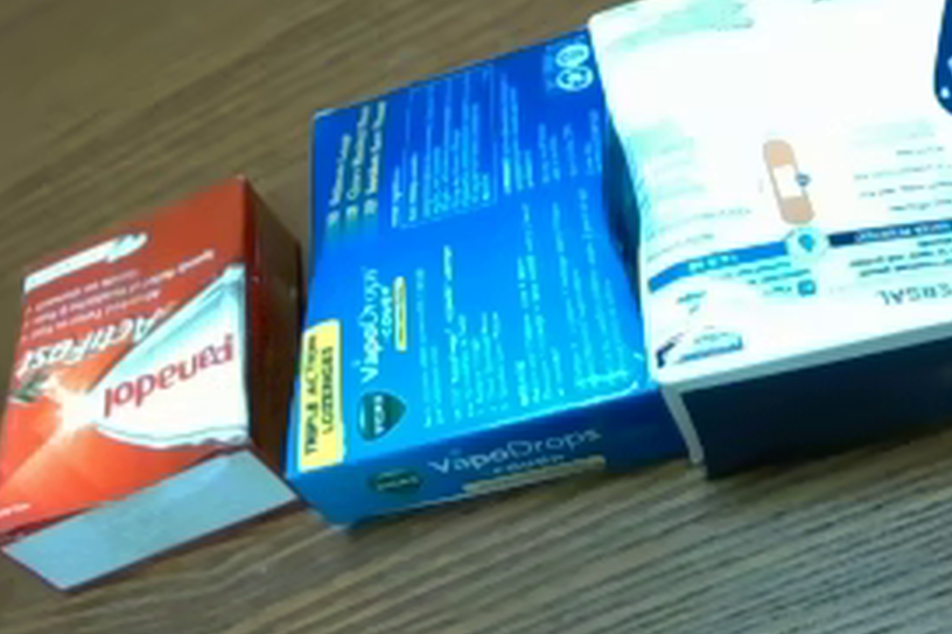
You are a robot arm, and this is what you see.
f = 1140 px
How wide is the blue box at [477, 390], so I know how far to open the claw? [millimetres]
71 mm
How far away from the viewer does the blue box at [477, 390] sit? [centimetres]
22.5 cm
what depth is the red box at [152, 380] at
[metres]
0.259 m
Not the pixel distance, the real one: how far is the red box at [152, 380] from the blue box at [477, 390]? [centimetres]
8.2 cm
